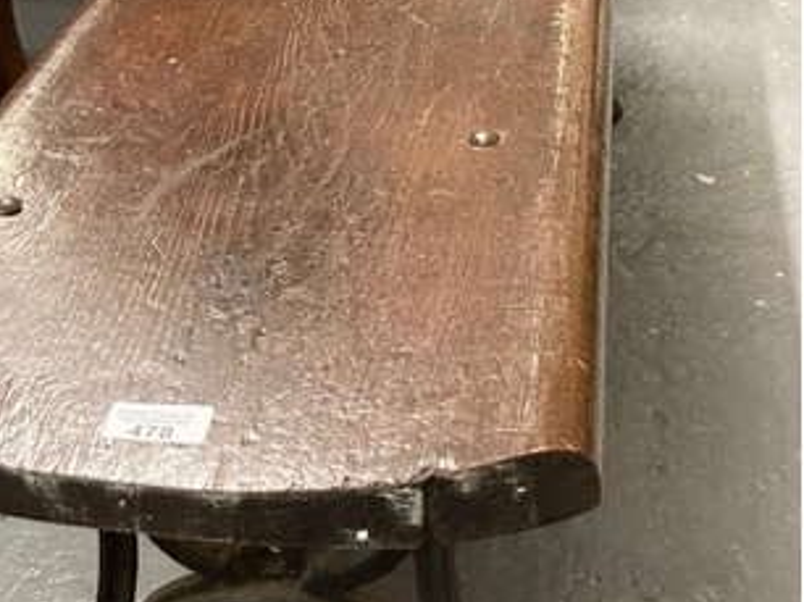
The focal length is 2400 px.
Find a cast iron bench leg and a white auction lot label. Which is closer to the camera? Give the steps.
Cast iron bench leg: at (313, 587), depth ≈ 131.0 cm
White auction lot label: at (158, 421), depth ≈ 108.2 cm
Comparison: 108.2 < 131.0
Answer: white auction lot label
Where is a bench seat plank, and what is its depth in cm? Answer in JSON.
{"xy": [292, 174], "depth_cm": 123.5}
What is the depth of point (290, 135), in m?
1.270
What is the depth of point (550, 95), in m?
1.298
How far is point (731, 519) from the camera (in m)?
1.560
